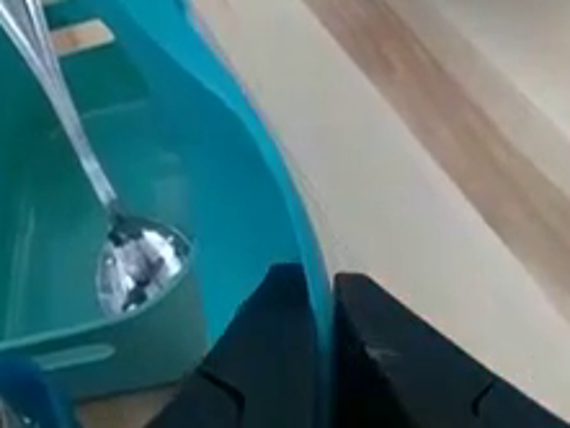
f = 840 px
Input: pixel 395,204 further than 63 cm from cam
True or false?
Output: False.
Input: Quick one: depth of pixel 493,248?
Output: 28.7 cm.
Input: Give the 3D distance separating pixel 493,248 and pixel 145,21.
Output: 20.7 cm.
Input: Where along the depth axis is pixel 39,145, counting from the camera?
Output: 35.3 cm.
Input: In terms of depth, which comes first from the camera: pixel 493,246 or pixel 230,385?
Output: Pixel 230,385.
